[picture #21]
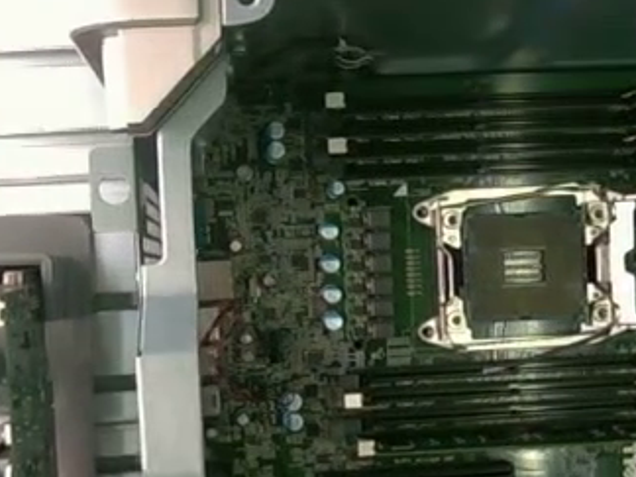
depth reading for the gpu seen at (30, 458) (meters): 0.30
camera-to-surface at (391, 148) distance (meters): 0.36
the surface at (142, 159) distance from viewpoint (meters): 0.22
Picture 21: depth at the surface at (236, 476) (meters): 0.35
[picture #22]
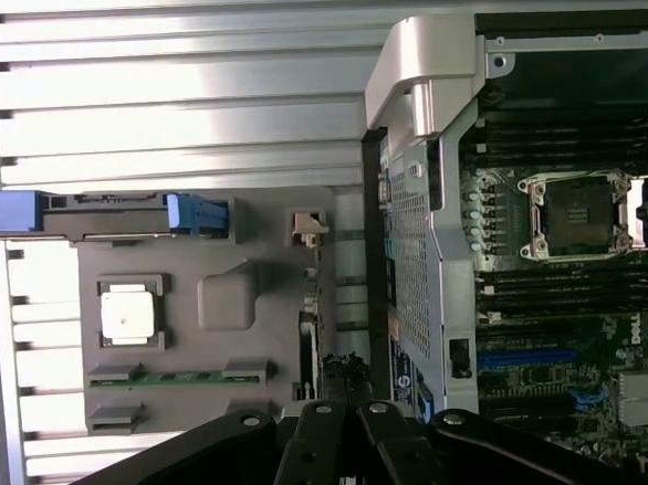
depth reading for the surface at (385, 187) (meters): 0.35
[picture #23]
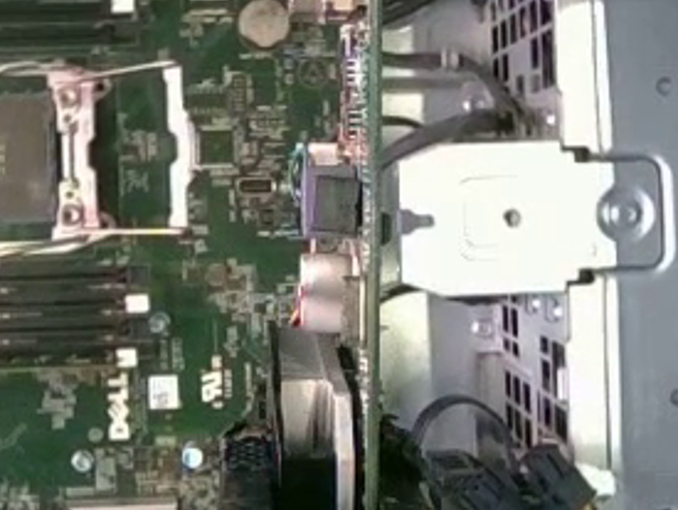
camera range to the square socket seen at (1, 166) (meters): 0.37
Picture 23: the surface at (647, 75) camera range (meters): 0.31
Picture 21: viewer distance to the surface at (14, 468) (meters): 0.28
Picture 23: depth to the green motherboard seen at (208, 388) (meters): 0.39
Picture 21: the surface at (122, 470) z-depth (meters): 0.36
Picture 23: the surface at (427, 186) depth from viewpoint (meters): 0.31
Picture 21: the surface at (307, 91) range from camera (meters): 0.36
